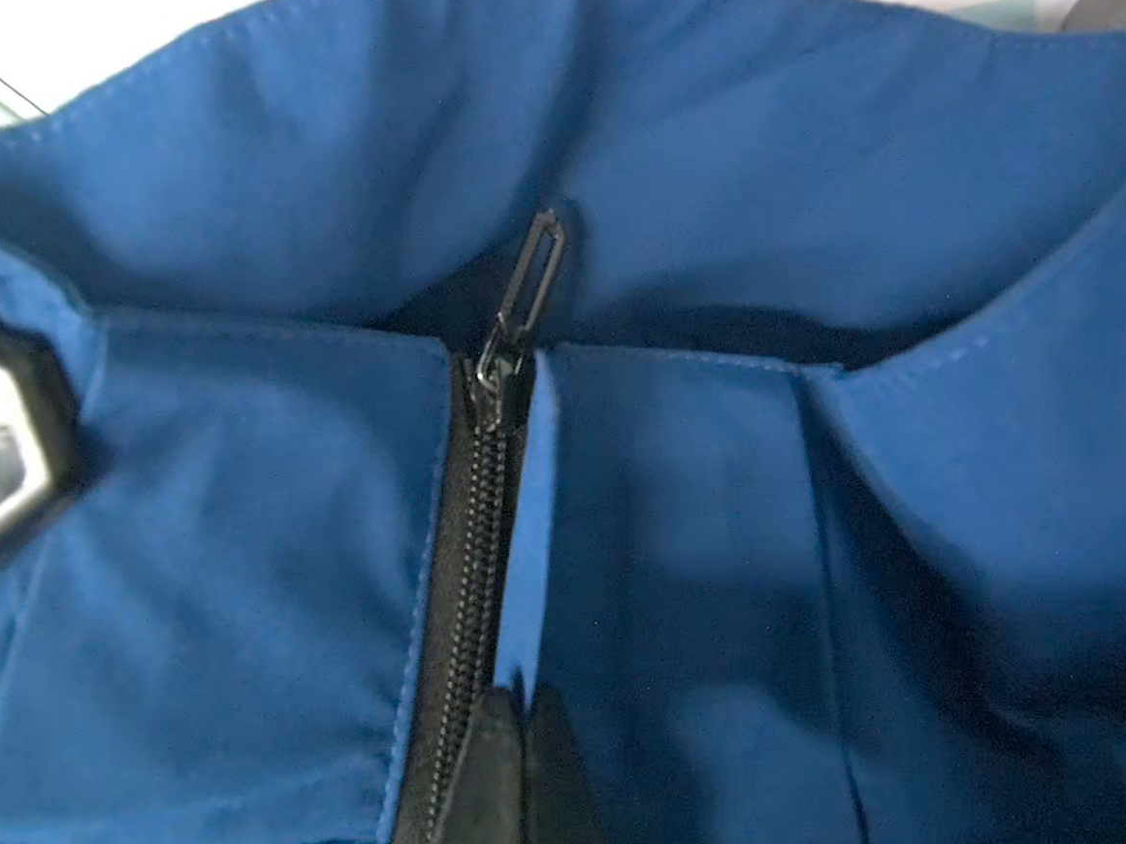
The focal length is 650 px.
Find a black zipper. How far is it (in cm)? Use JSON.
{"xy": [466, 626], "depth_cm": 11.4}
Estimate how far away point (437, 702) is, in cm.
11.0
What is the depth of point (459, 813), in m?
0.07
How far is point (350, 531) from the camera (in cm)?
11.6
